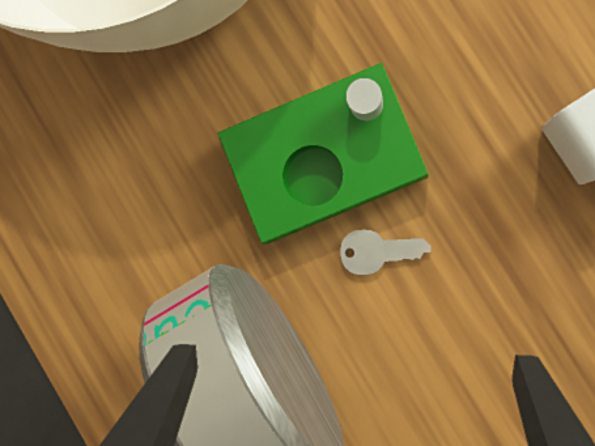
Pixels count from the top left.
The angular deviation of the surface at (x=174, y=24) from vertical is 4°.
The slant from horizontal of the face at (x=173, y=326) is 45°.
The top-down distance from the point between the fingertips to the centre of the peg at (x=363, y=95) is 0.078 m.
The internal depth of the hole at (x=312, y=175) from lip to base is 0.010 m.
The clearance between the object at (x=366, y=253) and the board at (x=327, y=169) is 0.009 m.
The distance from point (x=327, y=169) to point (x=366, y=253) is 0.038 m.
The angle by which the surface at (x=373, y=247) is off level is 0°.
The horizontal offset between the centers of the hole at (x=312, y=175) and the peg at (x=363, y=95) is 0.035 m.
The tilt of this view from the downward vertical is 9°.
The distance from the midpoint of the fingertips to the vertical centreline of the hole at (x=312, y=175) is 0.057 m.
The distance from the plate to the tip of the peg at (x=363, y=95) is 0.016 m.
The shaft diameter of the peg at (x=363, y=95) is 0.013 m.
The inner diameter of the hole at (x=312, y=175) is 0.024 m.
